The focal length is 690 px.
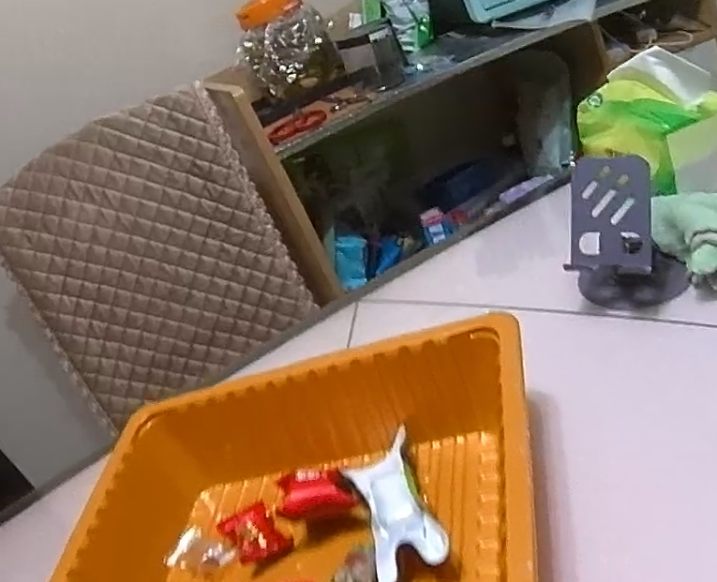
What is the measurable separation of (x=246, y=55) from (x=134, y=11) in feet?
0.838

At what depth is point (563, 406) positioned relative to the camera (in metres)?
0.416

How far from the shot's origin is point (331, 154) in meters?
1.406

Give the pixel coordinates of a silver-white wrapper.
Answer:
(397, 509)

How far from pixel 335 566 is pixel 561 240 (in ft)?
1.133

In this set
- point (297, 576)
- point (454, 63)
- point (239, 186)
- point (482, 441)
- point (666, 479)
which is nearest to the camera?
point (666, 479)

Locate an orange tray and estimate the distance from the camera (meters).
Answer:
(316, 405), 0.439 meters

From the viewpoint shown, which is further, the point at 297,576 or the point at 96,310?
the point at 96,310

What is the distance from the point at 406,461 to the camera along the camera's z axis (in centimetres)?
40.1

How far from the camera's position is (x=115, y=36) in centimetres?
121.1

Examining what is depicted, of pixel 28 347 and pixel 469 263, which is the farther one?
pixel 28 347

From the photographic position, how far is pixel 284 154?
3.270 feet

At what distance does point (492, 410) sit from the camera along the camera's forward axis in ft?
1.336

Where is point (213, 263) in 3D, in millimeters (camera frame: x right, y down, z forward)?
(-242, -50, 1165)

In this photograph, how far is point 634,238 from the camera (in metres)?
0.454

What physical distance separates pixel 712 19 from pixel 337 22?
72.7cm

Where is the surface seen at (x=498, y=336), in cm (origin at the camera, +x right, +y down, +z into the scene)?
(7.8, 2.4, 38.7)

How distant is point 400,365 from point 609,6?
966 mm

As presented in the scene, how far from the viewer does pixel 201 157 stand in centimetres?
111.4
